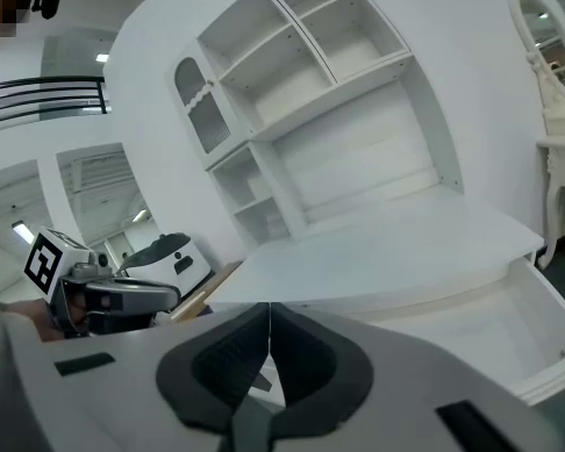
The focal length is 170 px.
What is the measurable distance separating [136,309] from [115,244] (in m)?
7.838

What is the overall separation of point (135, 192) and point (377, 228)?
16.944ft

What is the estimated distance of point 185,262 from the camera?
3.766ft

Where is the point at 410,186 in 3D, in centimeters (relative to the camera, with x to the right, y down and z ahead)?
(60.5, -17.7, 71.9)

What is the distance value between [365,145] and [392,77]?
1.074 feet

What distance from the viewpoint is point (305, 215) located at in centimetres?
97.1

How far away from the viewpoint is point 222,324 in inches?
3.03

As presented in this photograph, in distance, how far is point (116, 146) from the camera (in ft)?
4.918

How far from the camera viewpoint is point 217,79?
1.980ft

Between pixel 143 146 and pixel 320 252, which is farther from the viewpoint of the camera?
pixel 143 146

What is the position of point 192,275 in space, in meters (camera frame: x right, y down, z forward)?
(-0.648, 0.371, 1.159)

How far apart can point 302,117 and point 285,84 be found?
260 mm

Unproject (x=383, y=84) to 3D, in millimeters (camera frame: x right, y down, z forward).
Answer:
(460, -619, 591)

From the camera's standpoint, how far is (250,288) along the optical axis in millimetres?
599

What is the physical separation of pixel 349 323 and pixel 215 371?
0.064m

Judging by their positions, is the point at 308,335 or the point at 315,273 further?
the point at 315,273

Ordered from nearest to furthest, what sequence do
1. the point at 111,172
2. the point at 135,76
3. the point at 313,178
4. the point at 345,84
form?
the point at 345,84, the point at 313,178, the point at 135,76, the point at 111,172

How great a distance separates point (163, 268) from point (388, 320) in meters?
1.207

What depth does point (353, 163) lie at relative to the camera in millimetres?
794

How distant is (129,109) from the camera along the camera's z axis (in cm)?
124.1

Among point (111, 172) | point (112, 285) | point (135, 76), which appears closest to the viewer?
point (112, 285)

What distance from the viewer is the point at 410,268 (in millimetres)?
352

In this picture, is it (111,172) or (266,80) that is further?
(111,172)
